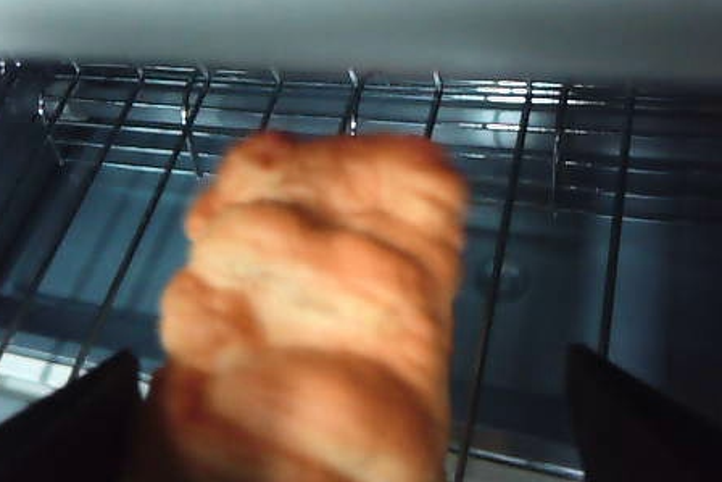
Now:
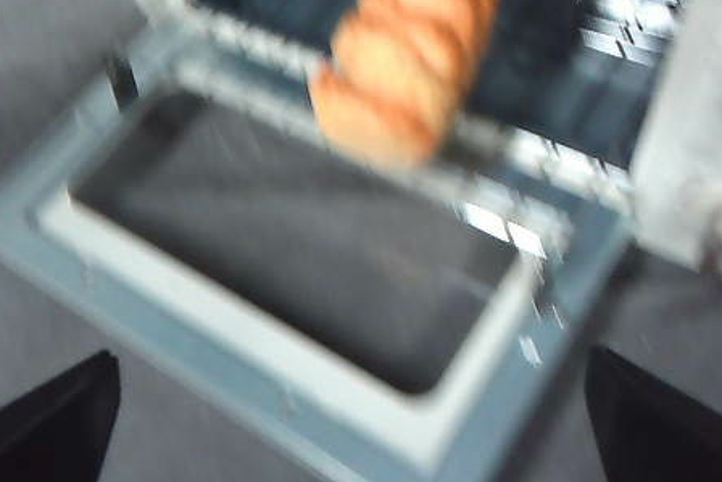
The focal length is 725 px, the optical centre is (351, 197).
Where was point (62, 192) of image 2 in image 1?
out of view
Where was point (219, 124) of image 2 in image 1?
out of view
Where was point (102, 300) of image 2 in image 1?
out of view
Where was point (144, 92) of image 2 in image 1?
out of view
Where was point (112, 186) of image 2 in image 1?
out of view
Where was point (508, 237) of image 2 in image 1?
out of view
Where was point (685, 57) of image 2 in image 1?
out of view
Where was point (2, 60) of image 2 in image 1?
out of view
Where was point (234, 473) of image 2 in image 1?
out of view
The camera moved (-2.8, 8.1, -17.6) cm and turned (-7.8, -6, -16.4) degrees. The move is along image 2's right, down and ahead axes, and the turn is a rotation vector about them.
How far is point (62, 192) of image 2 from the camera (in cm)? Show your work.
Same point in image 1: out of view, so can't triangulate
Estimated depth: about 38.7 cm
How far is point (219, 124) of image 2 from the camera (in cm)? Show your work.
Same point in image 1: out of view, so can't triangulate
Estimated depth: about 44.2 cm
